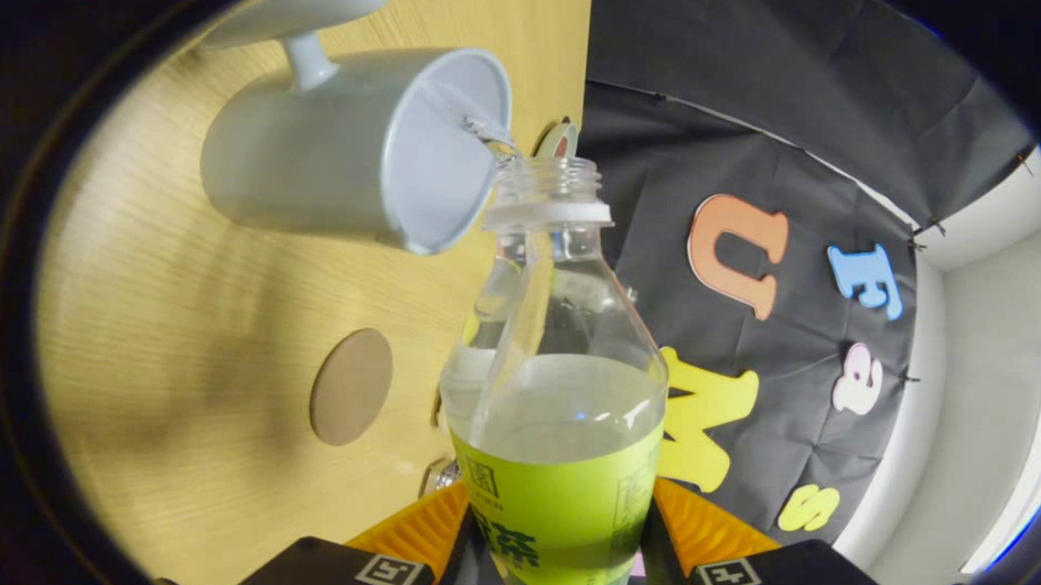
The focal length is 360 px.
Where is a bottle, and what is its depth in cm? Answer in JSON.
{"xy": [555, 453], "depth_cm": 8.2}
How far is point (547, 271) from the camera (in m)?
0.092
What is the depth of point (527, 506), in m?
0.088
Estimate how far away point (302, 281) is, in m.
0.189
